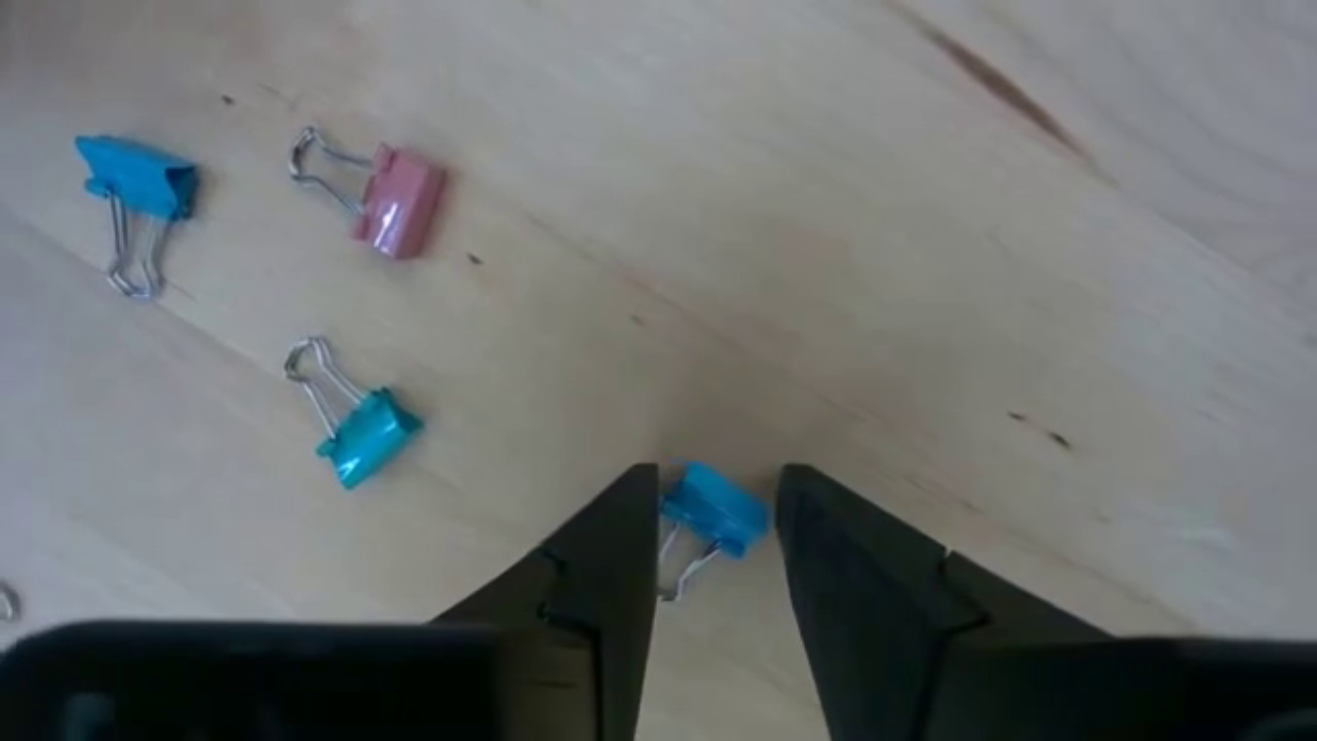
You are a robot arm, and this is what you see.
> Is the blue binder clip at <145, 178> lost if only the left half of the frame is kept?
no
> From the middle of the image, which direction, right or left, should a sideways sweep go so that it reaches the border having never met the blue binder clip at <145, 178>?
right
